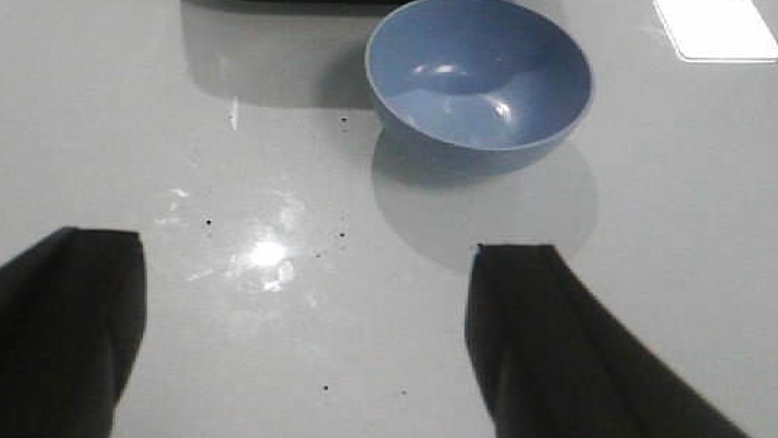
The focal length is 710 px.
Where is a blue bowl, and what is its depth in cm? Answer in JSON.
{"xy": [481, 84], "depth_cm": 48.0}
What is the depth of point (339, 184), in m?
0.434
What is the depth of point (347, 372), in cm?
35.6
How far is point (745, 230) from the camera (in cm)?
41.2
